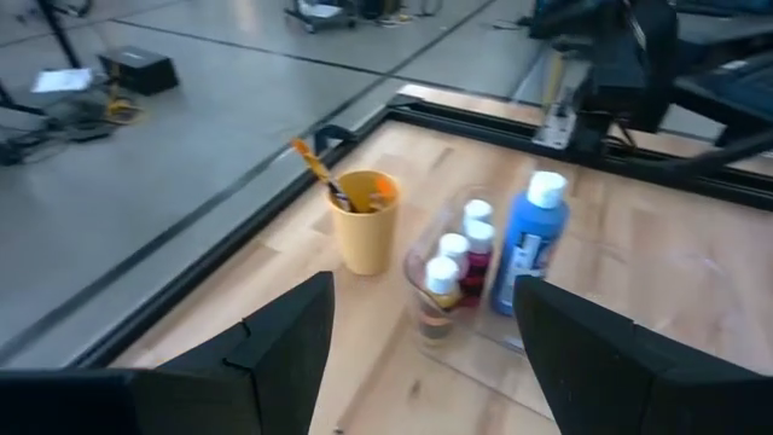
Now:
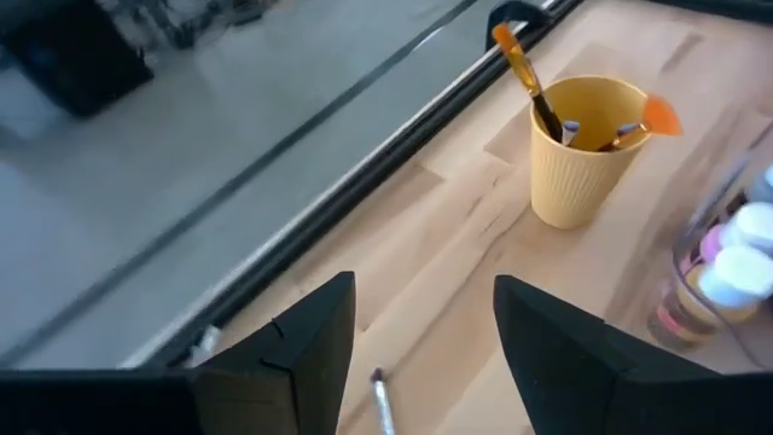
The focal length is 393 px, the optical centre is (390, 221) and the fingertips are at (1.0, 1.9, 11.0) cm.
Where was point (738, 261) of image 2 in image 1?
[439, 265]
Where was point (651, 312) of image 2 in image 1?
[420, 319]
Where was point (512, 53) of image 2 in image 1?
[310, 157]
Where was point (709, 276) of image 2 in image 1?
[428, 277]
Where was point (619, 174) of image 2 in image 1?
[390, 230]
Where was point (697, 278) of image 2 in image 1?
[426, 282]
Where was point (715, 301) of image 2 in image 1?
[435, 292]
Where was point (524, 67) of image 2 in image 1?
[320, 165]
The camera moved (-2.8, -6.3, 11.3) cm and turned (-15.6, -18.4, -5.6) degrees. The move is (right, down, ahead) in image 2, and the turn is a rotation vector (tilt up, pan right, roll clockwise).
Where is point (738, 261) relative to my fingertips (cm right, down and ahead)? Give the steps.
In image 1: (439, 265)
Lens distortion: small
Without the rotation = (439, 265) rotated by (15.6, 18.4, 5.6) degrees = (579, 167)
Parallax in x = 579 − 738 = -159 px
Pixels from centre = 579 − 390 = 189 px
Depth = (focal length × move right − pixels from centre × move ahead) / parallax = (393 × (-2.8) − 189 × 11.3) / (-159) = (-1100.4 − 2135.7) / (-159) = -3236.1 / (-159) = 20.4 cm
Right of the camera ≈ 18.4 cm
Down from the camera ≈ 2.1 cm
Offset = (right, down, depth) − fingertips = (18.4, 2.1, 20.4) − (1.0, 1.9, 11.0) = (17.4, 0.2, 9.4) cm
Would the fingertips close on that exact spot? no
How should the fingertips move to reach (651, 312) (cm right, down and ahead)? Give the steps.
In image 1: (420, 319)
Lens distortion: small
Without the rotation = (420, 319) rotated by (15.6, 18.4, 5.6) degrees = (547, 221)
Parallax in x = 547 − 651 = -104 px
Pixels from centre = 547 − 390 = 157 px
Depth = (focal length × move right − pixels from centre × move ahead) / parallax = (393 × (-2.8) − 157 × 11.3) / (-104) = (-1100.4 − 1774.1) / (-104) = -2874.5 / (-104) = 27.6 cm
Right of the camera ≈ 18.6 cm
Down from the camera ≈ 6.5 cm
Offset = (right, down, depth) − fingertips = (18.6, 6.5, 27.6) − (1.0, 1.9, 11.0) = (17.6, 4.6, 16.6) cm
Would the fingertips close on that exact spot? no
